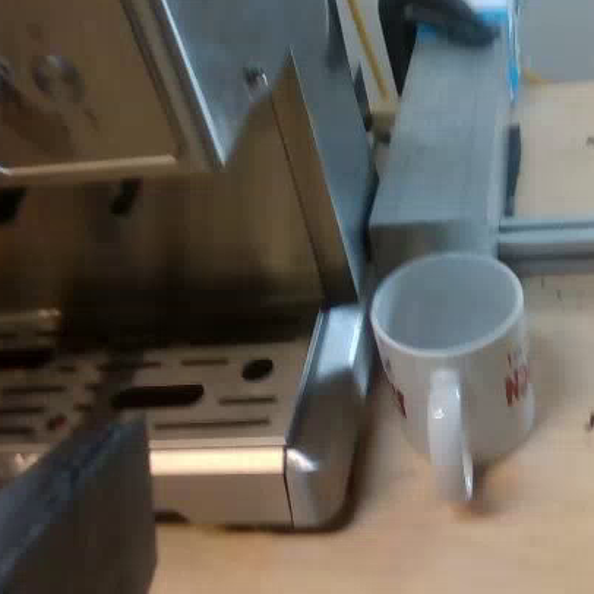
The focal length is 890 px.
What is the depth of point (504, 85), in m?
0.718
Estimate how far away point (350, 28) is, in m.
1.286
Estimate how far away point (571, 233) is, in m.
0.601
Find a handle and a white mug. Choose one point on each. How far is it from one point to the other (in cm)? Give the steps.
Handle: pixel (451, 458), depth ≈ 43.1 cm
White mug: pixel (446, 315), depth ≈ 51.5 cm
Offset across the image ≈ 6.4 cm
Depth offset = 51.5 - 43.1 = 8.4 cm
Distance = √(offset across the image² + depth offset²) = √(6.4² + 8.4²) = 10.6 cm
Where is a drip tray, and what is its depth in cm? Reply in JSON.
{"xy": [2, 392], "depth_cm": 53.4}
